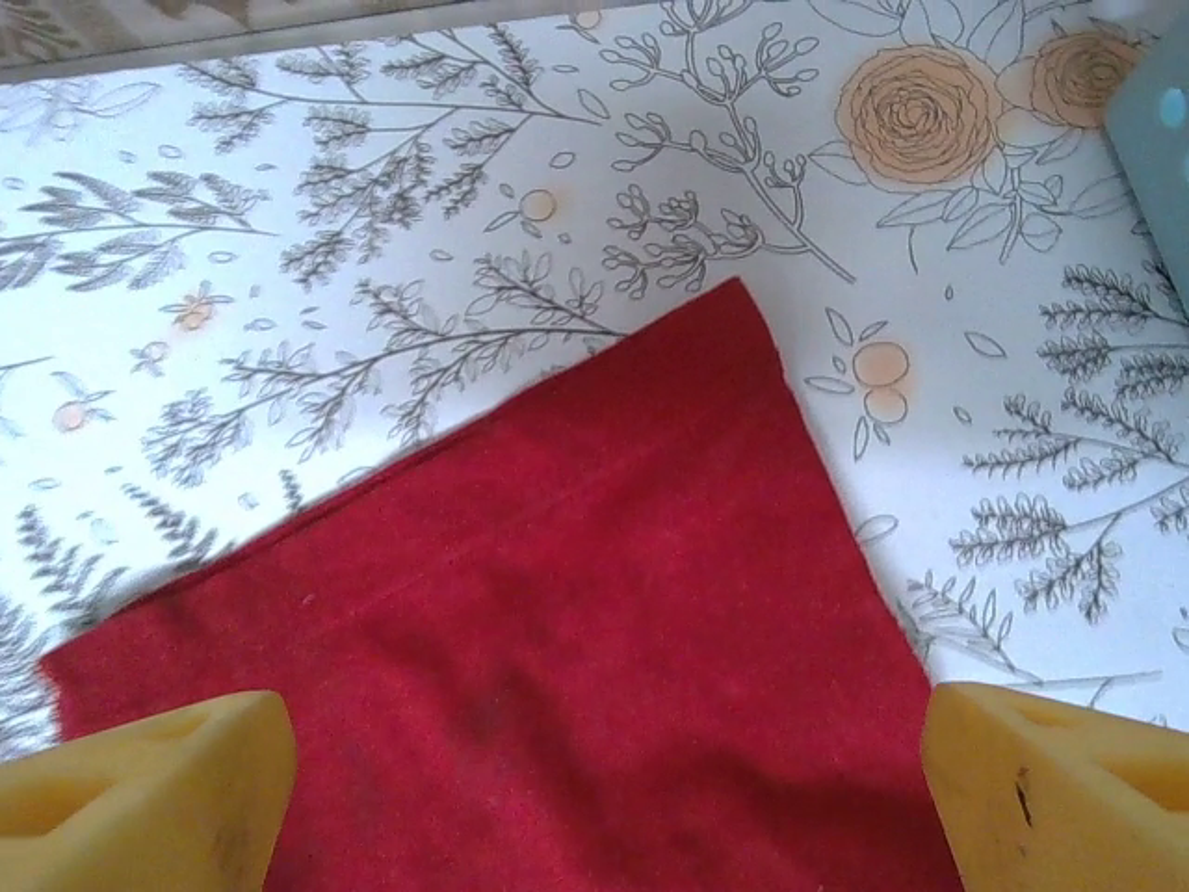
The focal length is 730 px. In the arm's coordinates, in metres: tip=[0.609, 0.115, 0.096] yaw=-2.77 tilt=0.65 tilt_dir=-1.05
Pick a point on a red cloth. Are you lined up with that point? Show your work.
Red cloth: pixel (584, 651)
Spot straight below the gripper: (640, 669)
Error right in the image ≈ -0.012 m
Error up in the image ≈ 0.004 m
Image right, in the arm's axes = (cos(yaw), sin(yaw)) = (cos(-2.77), sin(-2.77)) = (-0.932, -0.363)
Image up, in the arm's axes = (-sin(yaw), cos(yaw)) = (0.363, -0.932)
Move = error right × image right + error up × image up = -0.012 × (-0.932, -0.363) + 0.004 × (0.363, -0.932) = (0.013, 0.001) m
Target = tip + move = (0.609, 0.115) + (0.013, 0.001) = (0.622, 0.116) m
Length of the move = √(0.013² + 0.001²) = 0.013 m
Lined up (within 0.02 m)? 0.013 < 0.02, so yes
